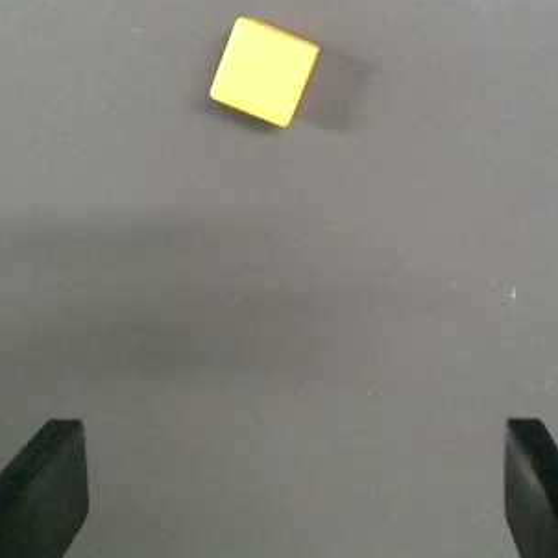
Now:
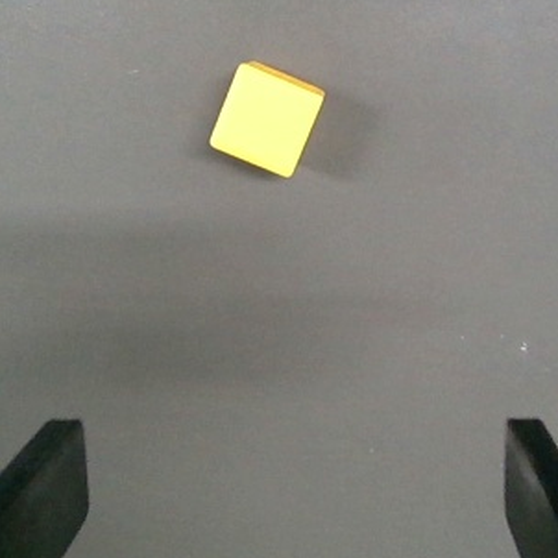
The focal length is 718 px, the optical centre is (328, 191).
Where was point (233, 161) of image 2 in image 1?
[232, 113]
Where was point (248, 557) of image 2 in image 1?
[252, 496]
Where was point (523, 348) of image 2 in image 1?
[513, 294]
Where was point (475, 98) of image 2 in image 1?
[464, 52]
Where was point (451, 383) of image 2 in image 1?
[444, 328]
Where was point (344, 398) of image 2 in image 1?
[341, 343]
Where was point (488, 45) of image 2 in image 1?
[476, 0]
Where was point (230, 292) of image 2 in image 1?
[231, 242]
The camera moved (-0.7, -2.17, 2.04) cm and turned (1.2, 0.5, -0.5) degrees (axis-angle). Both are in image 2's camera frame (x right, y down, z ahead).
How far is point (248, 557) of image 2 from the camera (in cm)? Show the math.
Same point in image 1: (252, 496)
Lens distortion: small
Without the rotation = (252, 496) rotated by (-1.2, -0.5, 0.5) degrees = (242, 514)
Disparity in y = 514 - 557 = -43 px
Pixels from centre = 514 - 191 = 323 px
Depth = (focal length * move down - pixels from centre * move ahead) / disparity = (718 * (-2.17) - 323 * 2.04) / (-43) = (-1558.06 - 658.92) / (-43) = -2216.98 / (-43) = 51.6 cm
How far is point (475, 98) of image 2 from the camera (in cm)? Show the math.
Same point in image 1: (464, 52)
Lens distortion: small
Without the rotation = (464, 52) rotated by (-1.2, -0.5, 0.5) degrees = (458, 69)
Disparity in y = 69 - 98 = -29 px
Pixels from centre = 69 - 191 = -122 px
Depth = (focal length * move down - pixels from centre * move ahead) / disparity = (718 * (-2.17) - (-122) * 2.04) / (-29) = (-1558.06 - (-248.88)) / (-29) = -1309.18 / (-29) = 45.1 cm
